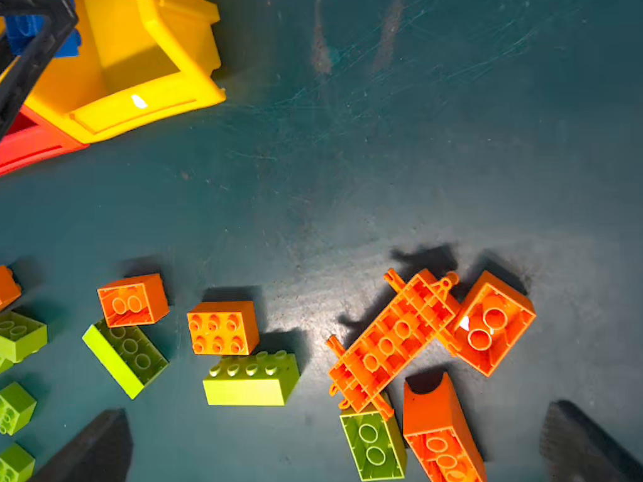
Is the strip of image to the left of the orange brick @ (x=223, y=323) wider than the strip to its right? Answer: No.
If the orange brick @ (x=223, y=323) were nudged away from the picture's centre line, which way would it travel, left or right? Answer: Left.
